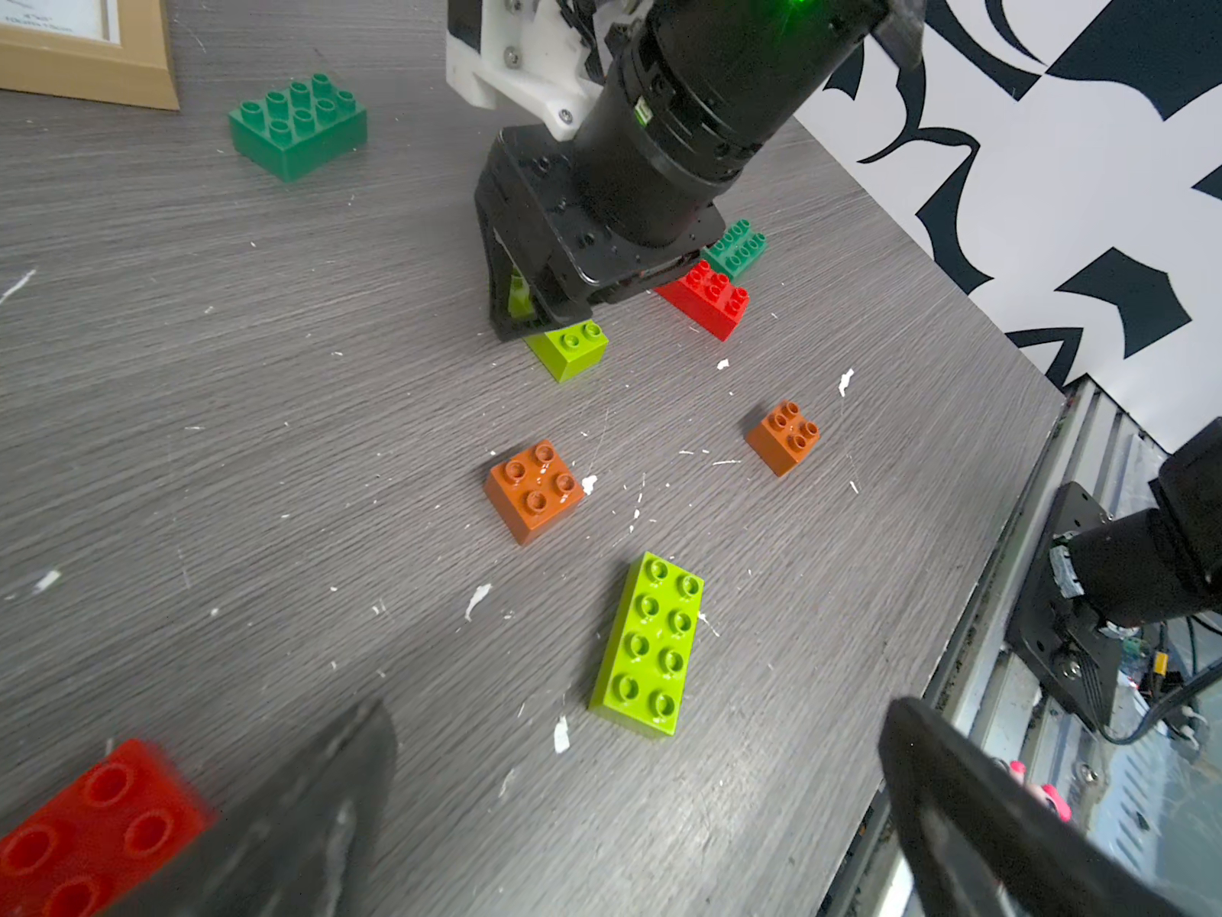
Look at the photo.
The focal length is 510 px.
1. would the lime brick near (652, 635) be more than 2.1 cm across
yes
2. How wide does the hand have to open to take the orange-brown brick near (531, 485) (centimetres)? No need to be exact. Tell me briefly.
A grasp on the orange-brown brick near (531, 485) requires a jaw opening of about 4 cm.
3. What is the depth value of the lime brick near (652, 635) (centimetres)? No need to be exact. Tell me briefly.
Along the camera's viewing axis, the lime brick near (652, 635) is 22 cm out.
